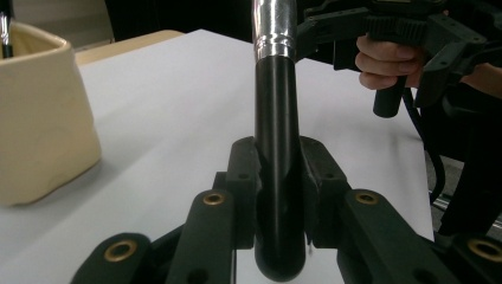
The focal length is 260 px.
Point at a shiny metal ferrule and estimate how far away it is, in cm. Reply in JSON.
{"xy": [274, 12], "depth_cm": 9.4}
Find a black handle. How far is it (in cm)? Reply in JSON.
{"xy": [387, 97], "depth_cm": 25.1}
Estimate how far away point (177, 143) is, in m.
0.278
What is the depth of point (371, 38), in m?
0.208
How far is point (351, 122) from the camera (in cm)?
36.2
